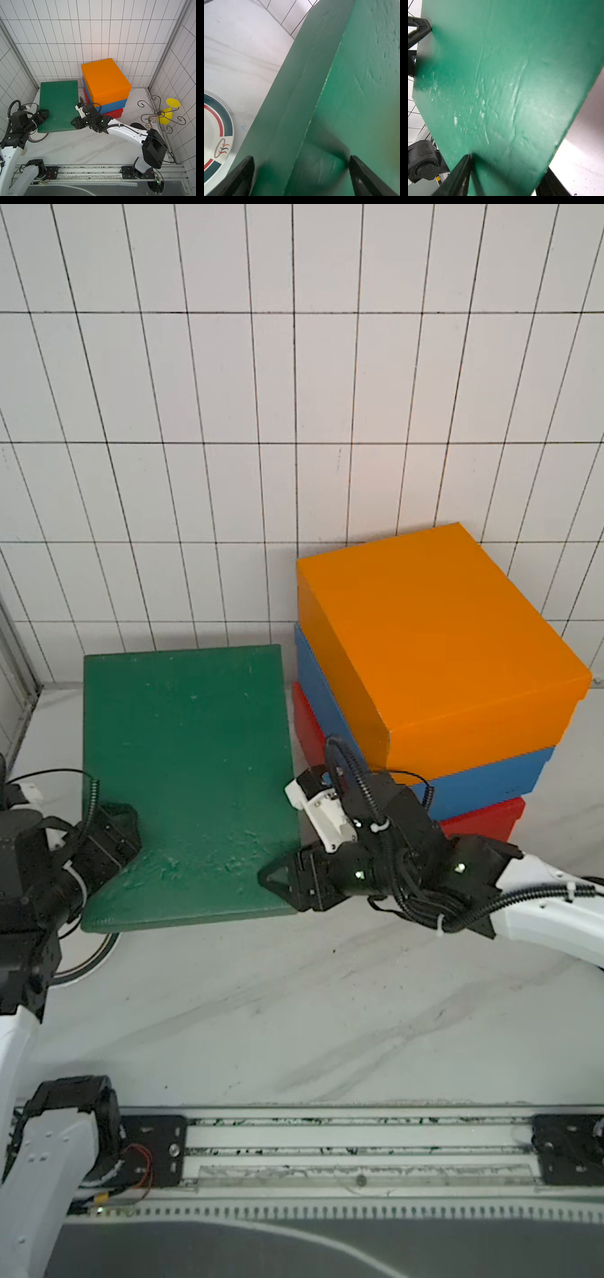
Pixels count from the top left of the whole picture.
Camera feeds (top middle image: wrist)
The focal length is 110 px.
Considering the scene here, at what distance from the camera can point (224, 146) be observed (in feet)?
0.760

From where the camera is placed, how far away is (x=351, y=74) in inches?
3.63

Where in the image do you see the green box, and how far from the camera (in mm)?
(357, 84), 98 mm

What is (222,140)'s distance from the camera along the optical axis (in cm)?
23.2

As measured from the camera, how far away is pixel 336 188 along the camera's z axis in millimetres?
84

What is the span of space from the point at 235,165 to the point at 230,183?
0.211ft

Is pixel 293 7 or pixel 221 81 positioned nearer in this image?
pixel 221 81

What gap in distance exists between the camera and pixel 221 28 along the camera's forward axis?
30.8cm

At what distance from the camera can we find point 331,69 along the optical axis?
0.077 m

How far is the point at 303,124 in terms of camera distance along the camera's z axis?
0.229ft

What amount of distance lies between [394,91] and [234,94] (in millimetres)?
329

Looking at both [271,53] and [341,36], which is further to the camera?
[271,53]

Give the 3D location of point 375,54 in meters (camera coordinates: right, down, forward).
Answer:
(0.076, -0.042, 0.118)

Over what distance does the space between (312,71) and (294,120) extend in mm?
40

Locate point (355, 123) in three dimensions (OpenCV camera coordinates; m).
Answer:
(0.047, 0.021, 0.097)

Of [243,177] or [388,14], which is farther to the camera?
[388,14]

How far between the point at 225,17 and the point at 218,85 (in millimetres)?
217

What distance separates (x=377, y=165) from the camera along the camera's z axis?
127mm
